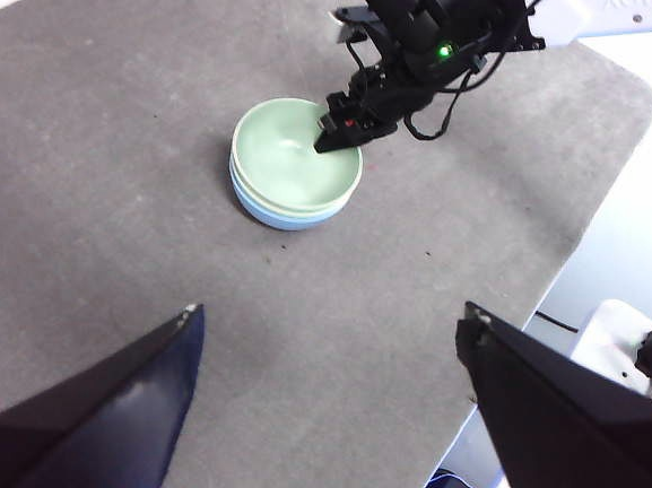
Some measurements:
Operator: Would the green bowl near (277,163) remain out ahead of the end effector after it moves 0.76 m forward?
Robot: no
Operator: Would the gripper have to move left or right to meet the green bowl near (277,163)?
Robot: left
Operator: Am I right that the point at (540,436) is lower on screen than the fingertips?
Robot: yes
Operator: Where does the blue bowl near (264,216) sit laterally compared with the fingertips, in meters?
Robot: 0.072 m to the left
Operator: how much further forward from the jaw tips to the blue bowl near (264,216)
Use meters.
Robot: 0.393 m
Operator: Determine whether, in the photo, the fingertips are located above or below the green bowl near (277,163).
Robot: below
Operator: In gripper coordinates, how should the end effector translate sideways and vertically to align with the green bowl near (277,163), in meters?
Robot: 0.061 m to the left and 0.070 m down
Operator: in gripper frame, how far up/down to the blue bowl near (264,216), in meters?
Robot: 0.117 m down
